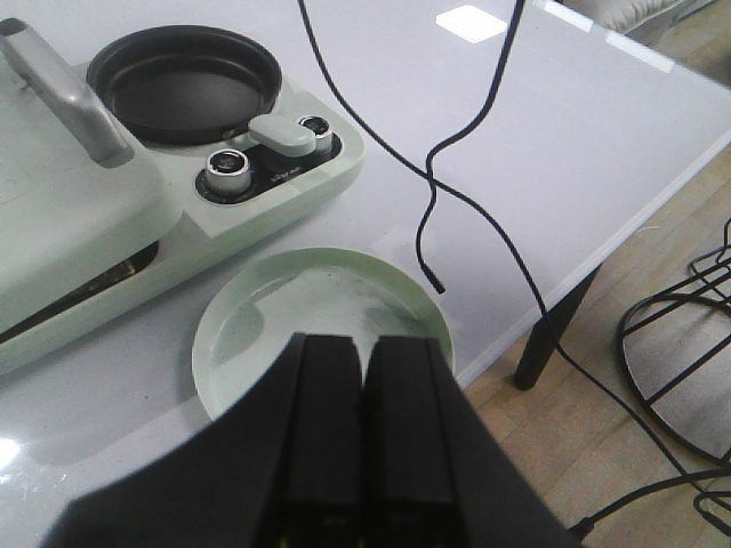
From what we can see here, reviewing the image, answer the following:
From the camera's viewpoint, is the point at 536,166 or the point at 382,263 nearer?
the point at 382,263

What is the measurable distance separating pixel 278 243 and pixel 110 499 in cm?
42.3

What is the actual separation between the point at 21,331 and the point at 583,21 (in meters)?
0.818

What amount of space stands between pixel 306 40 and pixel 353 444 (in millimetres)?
703

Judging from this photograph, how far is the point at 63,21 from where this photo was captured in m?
0.676

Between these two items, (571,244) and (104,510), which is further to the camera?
(571,244)

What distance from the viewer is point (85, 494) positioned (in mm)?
329

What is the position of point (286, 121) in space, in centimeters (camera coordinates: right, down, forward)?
(-6.3, -10.0, 44.2)

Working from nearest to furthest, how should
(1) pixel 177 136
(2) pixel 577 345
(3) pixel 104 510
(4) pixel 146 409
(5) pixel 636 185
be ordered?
(3) pixel 104 510 < (4) pixel 146 409 < (1) pixel 177 136 < (5) pixel 636 185 < (2) pixel 577 345

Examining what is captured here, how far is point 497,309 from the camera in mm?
466

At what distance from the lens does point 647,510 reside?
3.829 ft

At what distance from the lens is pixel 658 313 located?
1430mm

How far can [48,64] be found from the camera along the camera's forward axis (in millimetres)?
361

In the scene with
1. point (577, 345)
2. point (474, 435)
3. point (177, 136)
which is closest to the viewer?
point (474, 435)

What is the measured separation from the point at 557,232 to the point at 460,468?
0.491m

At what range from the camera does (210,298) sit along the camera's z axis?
17.27 inches

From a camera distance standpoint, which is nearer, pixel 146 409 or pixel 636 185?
pixel 146 409

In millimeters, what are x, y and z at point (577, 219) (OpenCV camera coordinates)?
(206, -28, 549)

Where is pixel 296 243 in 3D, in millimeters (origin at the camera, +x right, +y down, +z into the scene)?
(-61, -4, 487)

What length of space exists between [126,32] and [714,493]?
54.98 inches

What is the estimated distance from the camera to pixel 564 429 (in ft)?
4.159

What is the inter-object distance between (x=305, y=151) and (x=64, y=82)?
0.526 ft

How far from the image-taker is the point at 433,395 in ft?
0.302
